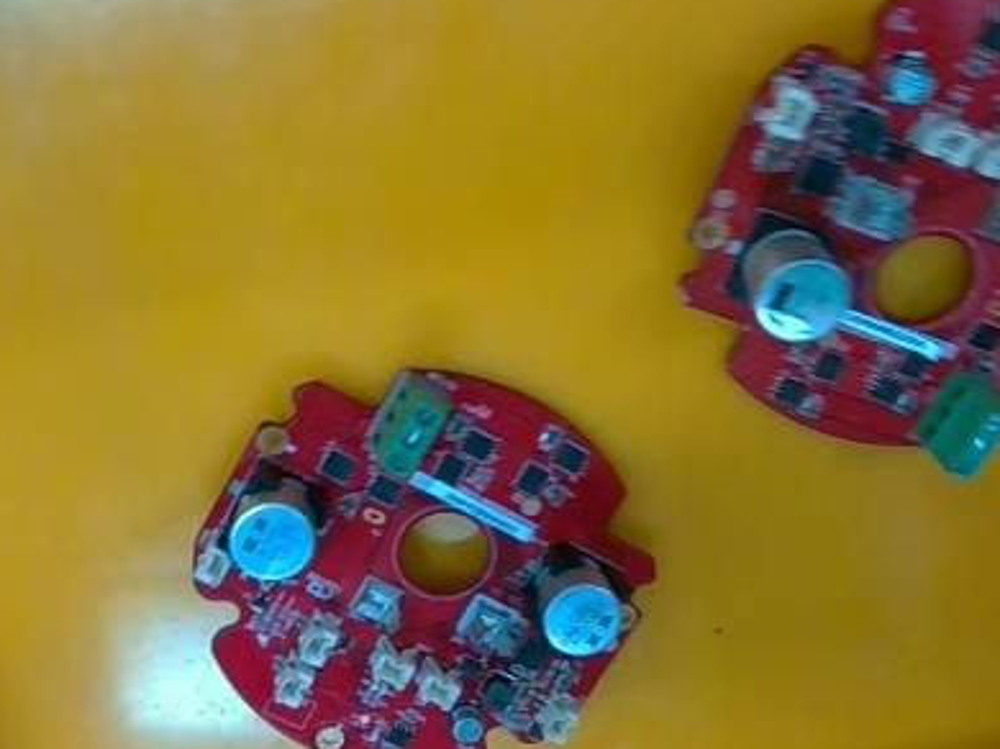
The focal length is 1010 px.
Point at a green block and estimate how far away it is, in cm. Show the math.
Pixel: (967, 419)
Edges: (936, 459), (993, 383)
Apparent size = sqrt((993 - 936)^2 + (459 - 383)^2) = 95 px
Actual size ≈ 1.8 cm
Depth = focal length * actual size / apparent size = 1010 * 1.8 / 95 = 19.1 cm
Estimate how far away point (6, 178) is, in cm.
18.0
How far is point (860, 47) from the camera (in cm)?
17.6
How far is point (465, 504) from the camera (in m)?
0.205
